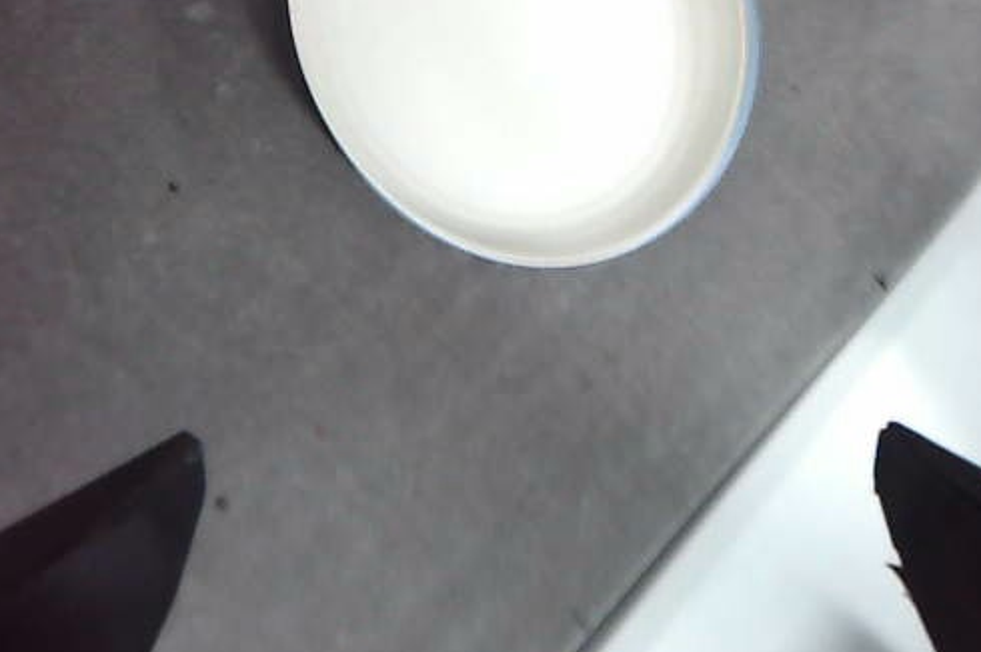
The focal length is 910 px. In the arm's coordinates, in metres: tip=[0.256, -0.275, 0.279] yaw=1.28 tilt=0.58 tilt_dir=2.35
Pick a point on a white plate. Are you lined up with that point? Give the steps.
White plate: at (521, 13)
Where the gripper would land: (355, 399)
Gap right in the image ≈ 0.065 m
Gap up in the image ≈ 0.164 m
Image right, in the arm's axes = (cos(yaw), sin(yaw)) = (cos(1.28), sin(1.28)) = (0.287, 0.958)
Image up, in the arm's axes = (-sin(yaw), cos(yaw)) = (-0.958, 0.287)
Move = gap right × image right + gap up × image up = 0.065 × (0.287, 0.958) + 0.164 × (-0.958, 0.287) = (-0.138, 0.109) m
New position = tip + move = (0.256, -0.275) + (-0.138, 0.109) = (0.118, -0.166) m
Distance to move = √((-0.138)² + 0.109²) = 0.176 m
Lined up (within 0.02 m)? 0.176 ≥ 0.02, so no
